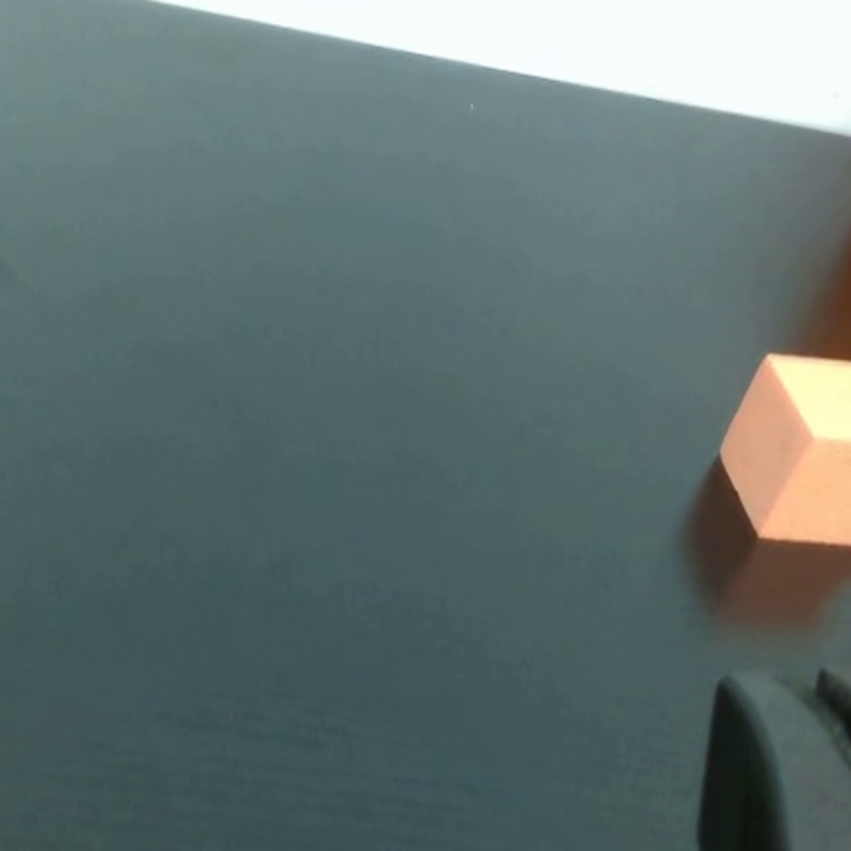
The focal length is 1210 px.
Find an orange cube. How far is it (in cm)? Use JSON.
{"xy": [821, 447], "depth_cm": 31.8}
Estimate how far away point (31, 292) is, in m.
0.37
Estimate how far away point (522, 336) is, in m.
0.40
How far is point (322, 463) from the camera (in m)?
0.33
